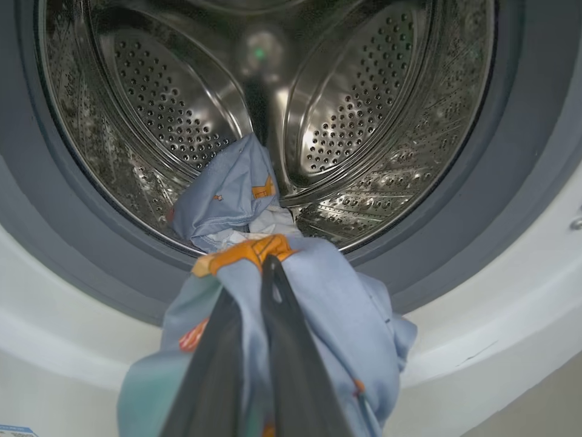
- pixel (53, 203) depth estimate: 6 inches
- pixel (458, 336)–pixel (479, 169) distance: 5 inches
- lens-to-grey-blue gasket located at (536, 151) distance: 6 inches
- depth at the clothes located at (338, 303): 4 inches
